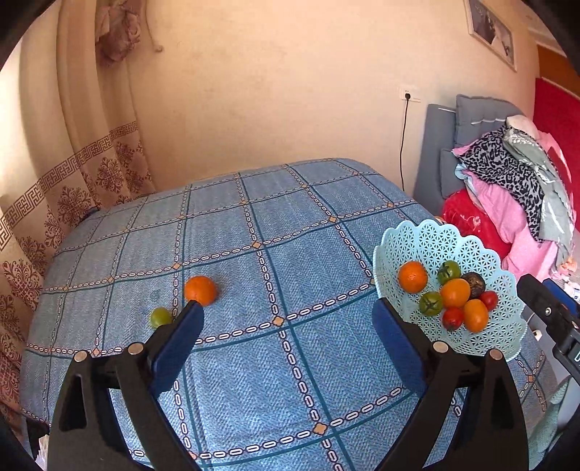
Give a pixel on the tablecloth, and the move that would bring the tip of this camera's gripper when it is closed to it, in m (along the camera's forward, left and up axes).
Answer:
(254, 217), offset (0.248, 0.057, 0.071)

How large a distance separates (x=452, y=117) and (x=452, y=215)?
67.4 cm

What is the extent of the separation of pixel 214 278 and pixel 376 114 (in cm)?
127.2

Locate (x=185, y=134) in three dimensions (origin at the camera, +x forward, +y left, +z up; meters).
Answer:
(0.935, 0.509, 0.521)

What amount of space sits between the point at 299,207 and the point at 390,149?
1188 mm

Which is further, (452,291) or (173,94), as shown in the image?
(173,94)

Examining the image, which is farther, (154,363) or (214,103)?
(214,103)

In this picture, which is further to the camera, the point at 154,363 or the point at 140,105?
the point at 140,105

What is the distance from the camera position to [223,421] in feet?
0.494

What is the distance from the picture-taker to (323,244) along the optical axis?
321mm

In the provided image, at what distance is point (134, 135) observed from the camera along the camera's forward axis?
0.798 metres

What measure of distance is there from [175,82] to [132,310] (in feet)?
3.383

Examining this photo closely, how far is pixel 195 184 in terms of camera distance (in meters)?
0.516

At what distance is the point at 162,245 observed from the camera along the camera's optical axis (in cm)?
33.7

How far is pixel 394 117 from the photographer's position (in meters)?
1.109

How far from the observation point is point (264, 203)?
1.360 ft

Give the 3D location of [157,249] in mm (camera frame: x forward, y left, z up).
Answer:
(329, 218, -17)

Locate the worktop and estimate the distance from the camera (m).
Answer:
[290,362], 0.199 m

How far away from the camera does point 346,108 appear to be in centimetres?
103.5
